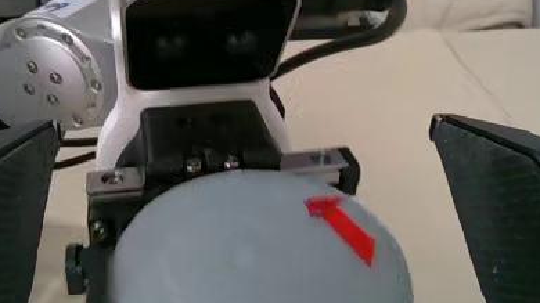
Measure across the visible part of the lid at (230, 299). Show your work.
Physical size ≈ 4.6 cm
Opposite edges: (111, 299), (411, 299)
Apparent size = 411 − 111 = 300 px
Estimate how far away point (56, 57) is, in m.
0.236
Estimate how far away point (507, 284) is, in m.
0.079
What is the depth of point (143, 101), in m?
0.156
